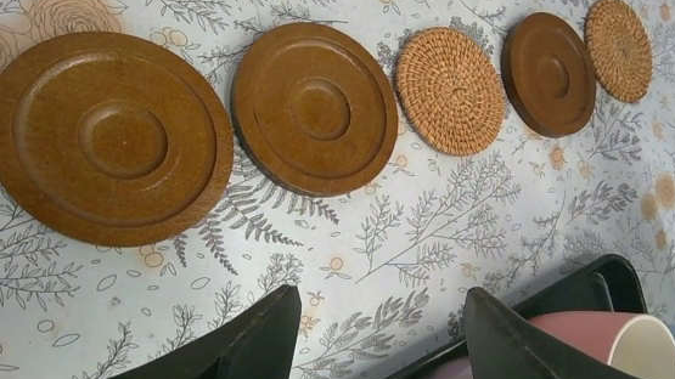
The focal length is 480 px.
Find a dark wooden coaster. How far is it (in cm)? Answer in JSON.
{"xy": [550, 83], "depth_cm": 41.6}
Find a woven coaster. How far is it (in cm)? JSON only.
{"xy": [450, 89], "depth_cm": 35.4}
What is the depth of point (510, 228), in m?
0.384
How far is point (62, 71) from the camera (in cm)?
22.5
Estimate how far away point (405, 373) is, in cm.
29.5
